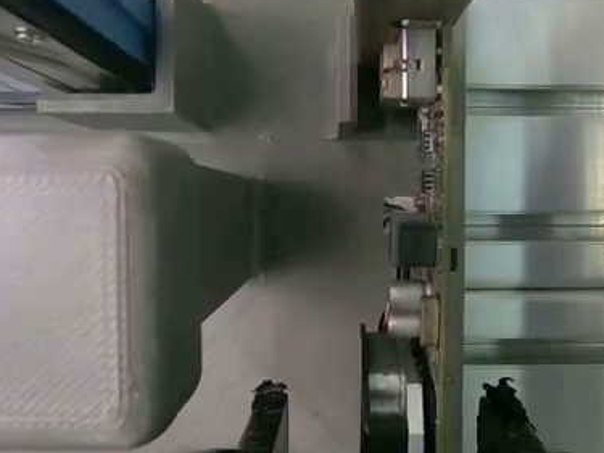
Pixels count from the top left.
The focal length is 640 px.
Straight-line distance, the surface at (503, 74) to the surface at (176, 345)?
165 mm

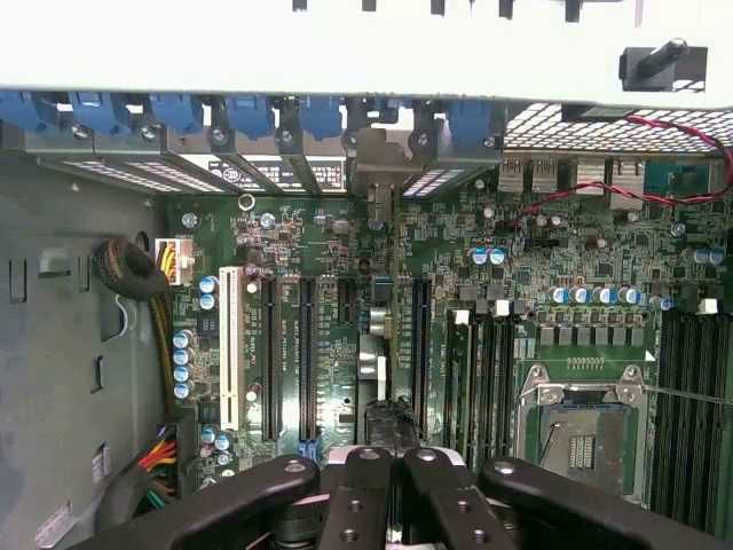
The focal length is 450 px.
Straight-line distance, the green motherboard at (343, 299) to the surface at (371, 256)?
29 mm

